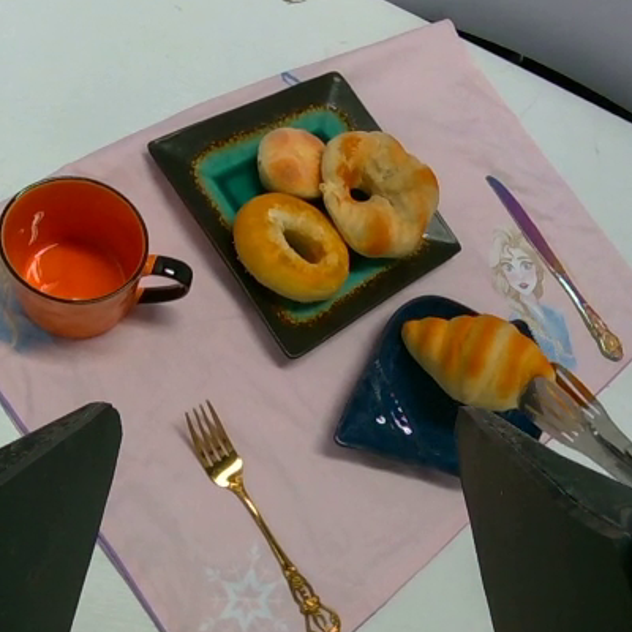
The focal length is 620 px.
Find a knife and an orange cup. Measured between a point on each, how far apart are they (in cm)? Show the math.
Knife: at (609, 343), depth ≈ 62.4 cm
Orange cup: at (71, 236), depth ≈ 45.2 cm
Gap in the image plane ≈ 48.3 cm
Depth gap = 62.4 − 45.2 = 17.2 cm
Distance = √(gap in the image plane² + depth gap²) = √(48.3² + 17.2²) = 51.3 cm
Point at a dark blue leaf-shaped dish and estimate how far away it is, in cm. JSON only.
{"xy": [398, 414], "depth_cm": 49.3}
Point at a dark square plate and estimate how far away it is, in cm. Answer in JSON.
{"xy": [209, 160], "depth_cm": 50.7}
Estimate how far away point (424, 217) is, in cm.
51.7
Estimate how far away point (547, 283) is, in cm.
61.7
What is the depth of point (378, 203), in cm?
51.0
